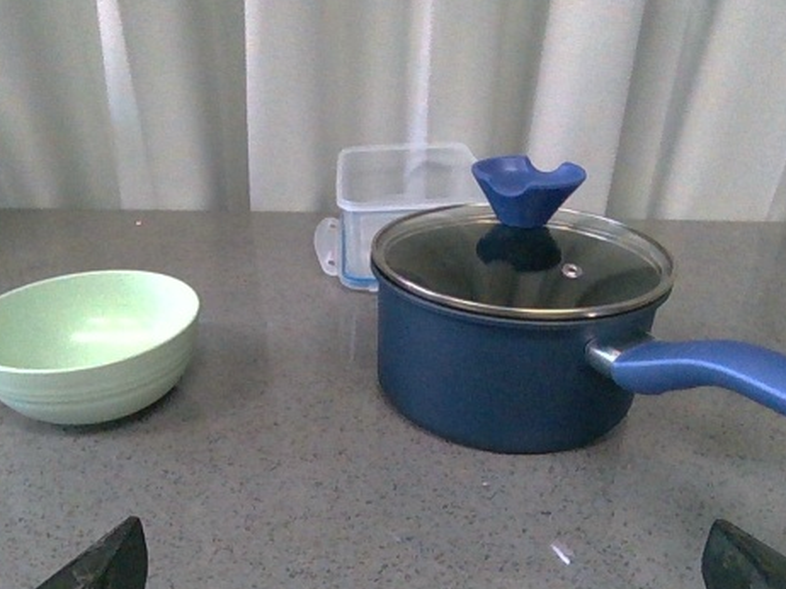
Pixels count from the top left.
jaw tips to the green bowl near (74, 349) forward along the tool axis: 32.3 centimeters
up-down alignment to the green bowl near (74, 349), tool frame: 13.5 centimeters down
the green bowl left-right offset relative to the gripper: 19.7 centimeters left
